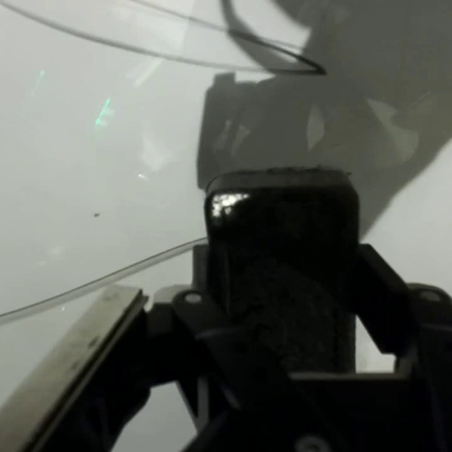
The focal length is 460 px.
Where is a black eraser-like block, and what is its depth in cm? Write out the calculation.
Position in the image: (282, 219)
Endpoints: (207, 270), (351, 270)
Size in pixels = 351 - 207 = 144 px
Real size ≈ 4.7 cm
Depth = focal length × real size / size in pixels = 460 × 4.7 / 144 = 15.0 cm
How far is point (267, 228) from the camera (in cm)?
14.8
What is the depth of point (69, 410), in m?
0.083
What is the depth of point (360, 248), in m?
0.159
